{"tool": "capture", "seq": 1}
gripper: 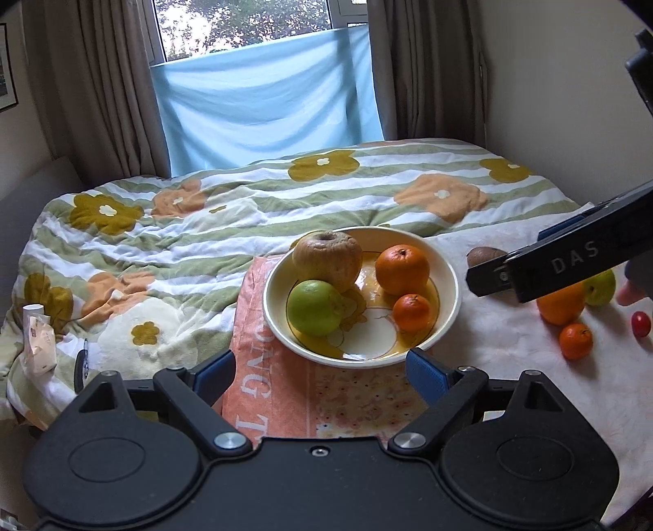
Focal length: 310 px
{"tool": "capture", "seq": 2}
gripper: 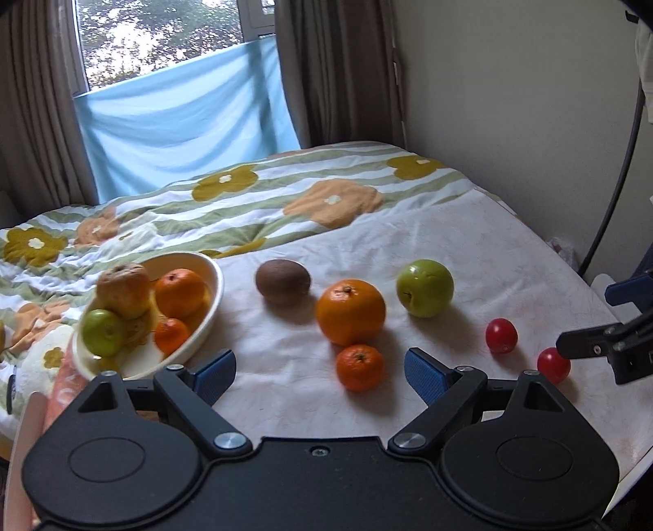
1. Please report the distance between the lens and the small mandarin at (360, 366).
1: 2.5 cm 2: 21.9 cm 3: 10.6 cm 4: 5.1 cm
2
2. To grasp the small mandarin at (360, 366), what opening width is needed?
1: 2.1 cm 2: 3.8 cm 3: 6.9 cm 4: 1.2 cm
2
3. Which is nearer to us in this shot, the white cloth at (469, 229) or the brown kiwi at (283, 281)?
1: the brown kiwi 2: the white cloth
1
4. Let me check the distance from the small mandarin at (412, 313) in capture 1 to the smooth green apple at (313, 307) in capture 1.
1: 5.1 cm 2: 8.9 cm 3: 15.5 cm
2
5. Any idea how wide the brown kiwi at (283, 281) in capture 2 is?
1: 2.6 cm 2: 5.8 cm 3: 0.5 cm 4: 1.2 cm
2
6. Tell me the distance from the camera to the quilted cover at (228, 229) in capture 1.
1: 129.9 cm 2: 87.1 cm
2
